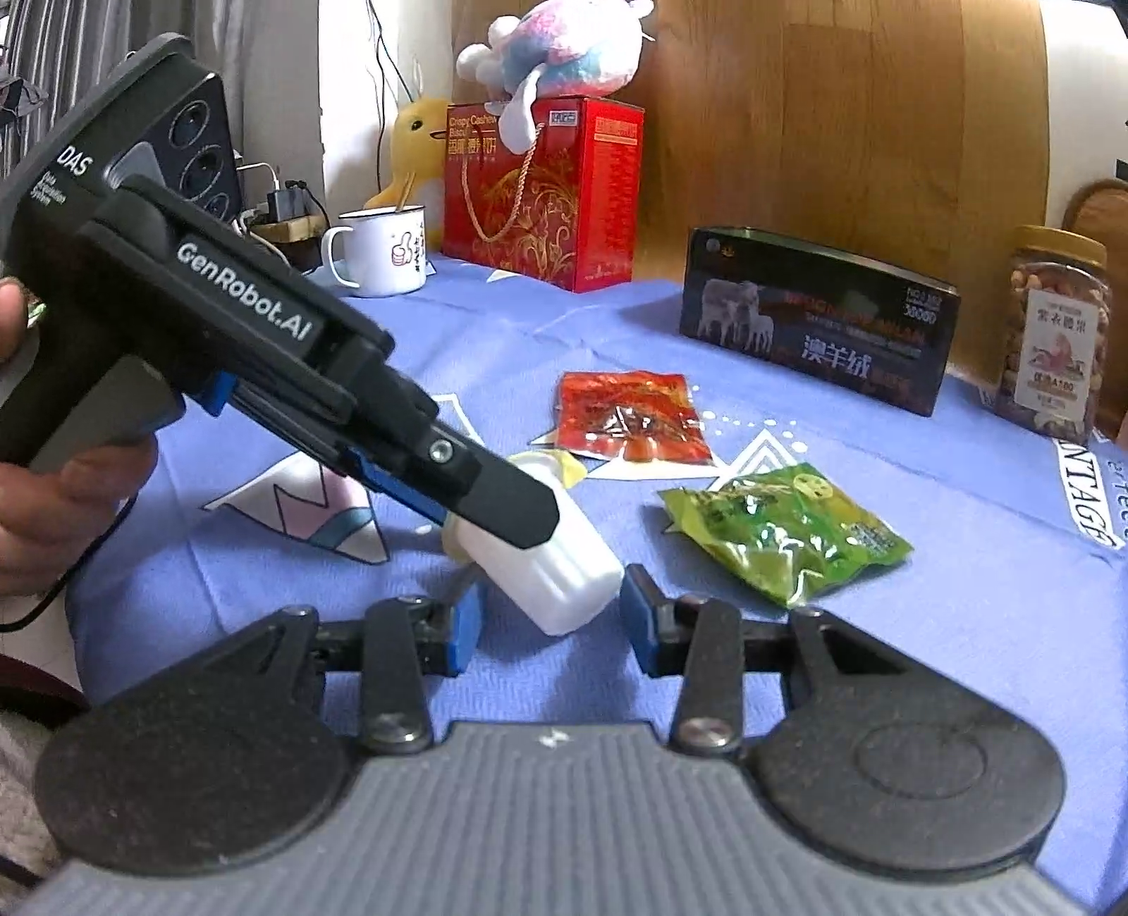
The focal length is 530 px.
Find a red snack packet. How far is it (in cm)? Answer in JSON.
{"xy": [632, 415], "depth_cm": 25.2}
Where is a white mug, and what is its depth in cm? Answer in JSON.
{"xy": [385, 246], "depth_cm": 45.4}
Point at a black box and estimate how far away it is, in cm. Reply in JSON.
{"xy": [855, 323], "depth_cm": 29.2}
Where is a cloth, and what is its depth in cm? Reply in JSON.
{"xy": [150, 596], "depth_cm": 14.9}
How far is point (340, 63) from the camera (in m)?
0.601
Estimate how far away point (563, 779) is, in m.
0.050
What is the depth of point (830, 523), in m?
0.180
